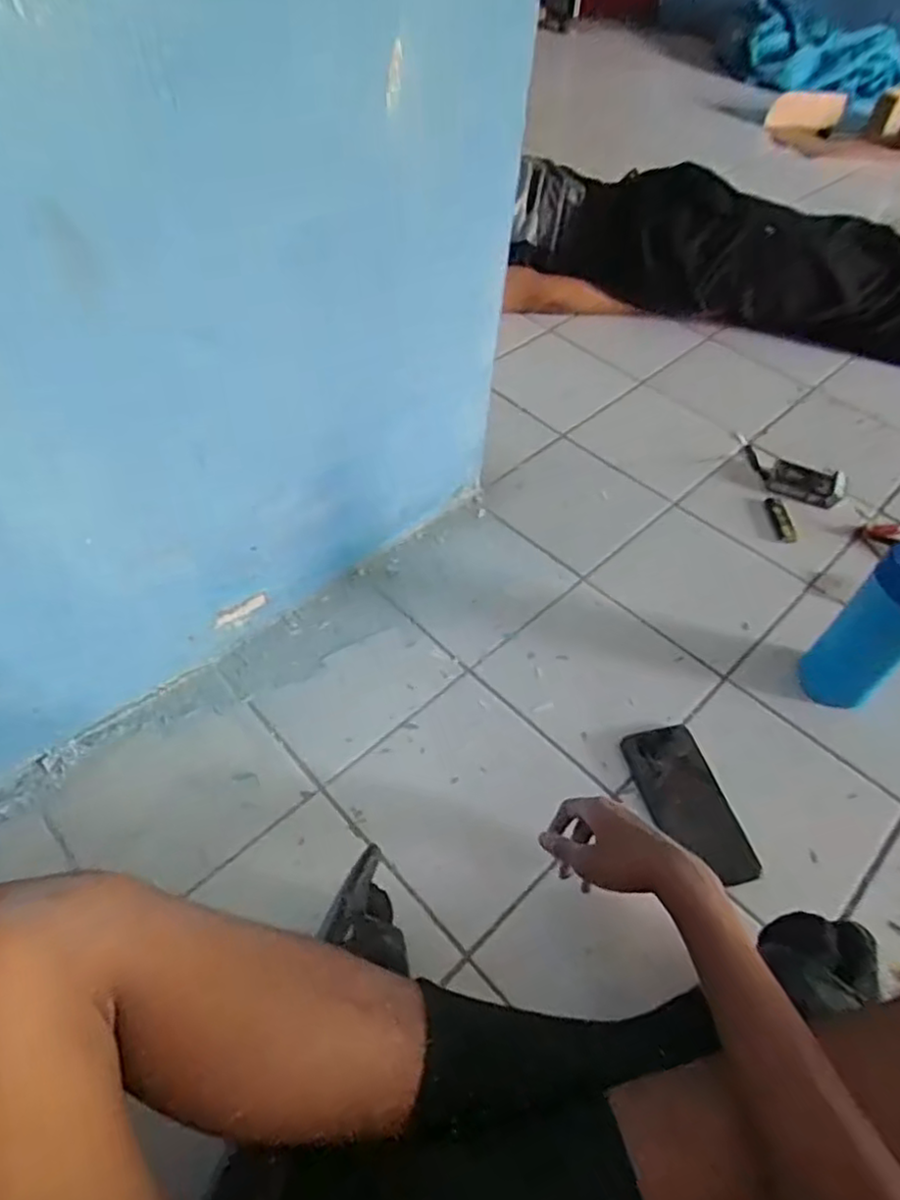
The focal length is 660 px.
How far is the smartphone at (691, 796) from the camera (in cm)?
62.5
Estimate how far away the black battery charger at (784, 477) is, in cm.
94.9
